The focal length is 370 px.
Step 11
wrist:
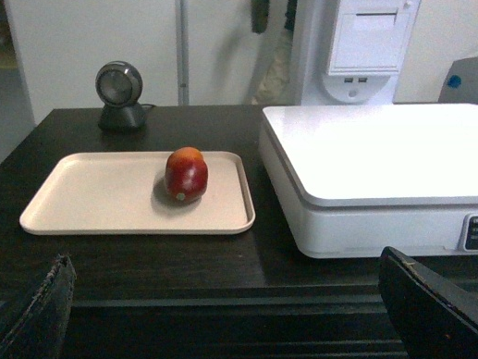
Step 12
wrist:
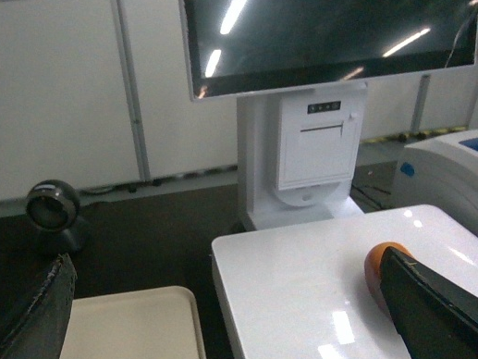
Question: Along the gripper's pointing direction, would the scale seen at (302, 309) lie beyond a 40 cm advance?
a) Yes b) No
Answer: b)

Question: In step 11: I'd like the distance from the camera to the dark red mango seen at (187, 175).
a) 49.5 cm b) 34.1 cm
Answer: a)

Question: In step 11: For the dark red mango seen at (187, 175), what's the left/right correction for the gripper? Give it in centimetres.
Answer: 1.3 cm left

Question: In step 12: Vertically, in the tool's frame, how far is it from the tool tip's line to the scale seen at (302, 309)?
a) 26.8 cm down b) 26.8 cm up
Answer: a)

